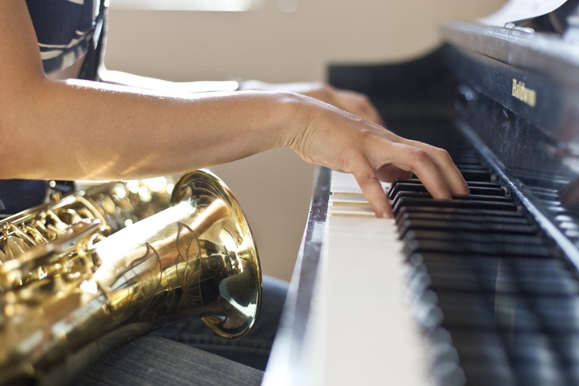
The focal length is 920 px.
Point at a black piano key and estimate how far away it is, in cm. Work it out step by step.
Position in the image: (497, 273)
Edges: (409, 262), (577, 283)
Span in pixels = sqrt((577 - 409)^2 + (283 - 262)^2) = 169 px
Actual span ≈ 9.0 cm
Distance = focal length * actual span / span in pixels = 920 * 9.0 / 169 = 49.0 cm
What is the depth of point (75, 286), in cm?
55.2
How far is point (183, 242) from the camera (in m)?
0.64
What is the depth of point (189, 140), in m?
0.56
